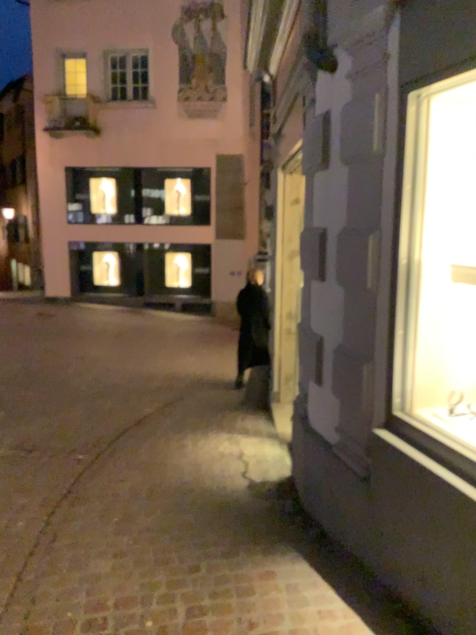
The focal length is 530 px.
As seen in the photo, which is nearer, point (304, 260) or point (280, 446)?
point (304, 260)

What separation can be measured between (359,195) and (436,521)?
130cm

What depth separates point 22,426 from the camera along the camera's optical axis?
4551mm

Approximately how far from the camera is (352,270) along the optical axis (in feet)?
7.78

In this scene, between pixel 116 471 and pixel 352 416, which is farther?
pixel 116 471

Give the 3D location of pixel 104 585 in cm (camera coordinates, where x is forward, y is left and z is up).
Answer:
(225, 56, -116)

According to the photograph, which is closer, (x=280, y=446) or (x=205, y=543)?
(x=205, y=543)

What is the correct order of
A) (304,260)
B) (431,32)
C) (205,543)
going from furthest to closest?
(304,260) → (205,543) → (431,32)

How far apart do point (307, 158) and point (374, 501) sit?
5.36 feet

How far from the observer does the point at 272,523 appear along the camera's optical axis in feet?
9.18

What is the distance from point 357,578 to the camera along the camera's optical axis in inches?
88.1

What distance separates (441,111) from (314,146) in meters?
0.65

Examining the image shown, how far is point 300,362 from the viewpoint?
2.88 meters

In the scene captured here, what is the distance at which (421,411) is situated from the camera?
7.40ft

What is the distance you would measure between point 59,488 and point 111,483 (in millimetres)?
315

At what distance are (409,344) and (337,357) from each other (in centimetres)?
47

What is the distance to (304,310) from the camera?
2832mm

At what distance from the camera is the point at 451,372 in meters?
2.28

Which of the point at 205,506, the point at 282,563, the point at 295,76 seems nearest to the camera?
the point at 282,563

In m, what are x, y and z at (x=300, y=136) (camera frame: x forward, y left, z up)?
(3.68, -0.44, 1.20)

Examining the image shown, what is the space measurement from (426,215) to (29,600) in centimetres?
225

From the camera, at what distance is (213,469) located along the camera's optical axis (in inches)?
145

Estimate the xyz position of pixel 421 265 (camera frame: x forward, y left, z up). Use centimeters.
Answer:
(220, -76, 19)
